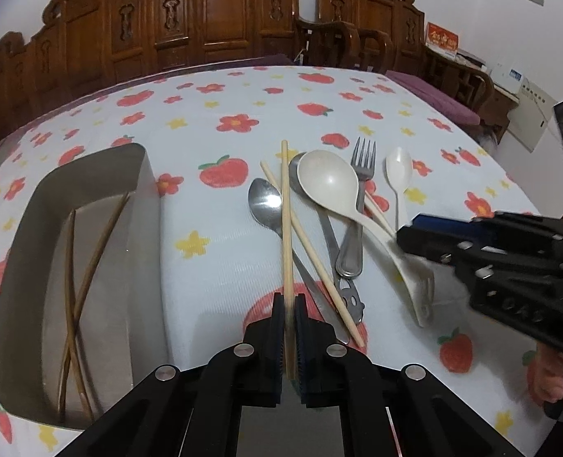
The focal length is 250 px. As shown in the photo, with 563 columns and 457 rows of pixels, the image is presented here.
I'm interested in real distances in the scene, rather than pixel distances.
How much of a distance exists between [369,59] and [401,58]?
681mm

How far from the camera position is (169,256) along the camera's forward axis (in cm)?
17.8

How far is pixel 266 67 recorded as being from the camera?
0.51m

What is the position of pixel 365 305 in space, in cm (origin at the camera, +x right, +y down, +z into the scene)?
(5.8, 5.3, 16.2)

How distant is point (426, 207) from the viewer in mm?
232

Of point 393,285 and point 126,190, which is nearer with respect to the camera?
point 393,285

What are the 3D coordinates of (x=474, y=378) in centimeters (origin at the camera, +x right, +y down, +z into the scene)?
(14.2, 11.0, 12.1)

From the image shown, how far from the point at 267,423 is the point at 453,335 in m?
0.15

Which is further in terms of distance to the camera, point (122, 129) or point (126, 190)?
point (122, 129)

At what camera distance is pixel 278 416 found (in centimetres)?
11.3

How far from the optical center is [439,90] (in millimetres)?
990

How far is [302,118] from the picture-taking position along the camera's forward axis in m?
0.33

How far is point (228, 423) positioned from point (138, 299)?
8.9 cm

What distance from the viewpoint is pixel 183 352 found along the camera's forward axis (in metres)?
0.13

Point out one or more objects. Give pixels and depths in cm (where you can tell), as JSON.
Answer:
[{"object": "carved wooden chairs", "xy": [216, 12]}, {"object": "fork", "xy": [362, 173]}, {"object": "metal tray", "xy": [85, 271], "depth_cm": 15.8}]

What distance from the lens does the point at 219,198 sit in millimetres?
219

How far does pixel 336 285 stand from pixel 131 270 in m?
0.13

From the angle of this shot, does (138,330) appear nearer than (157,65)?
Yes
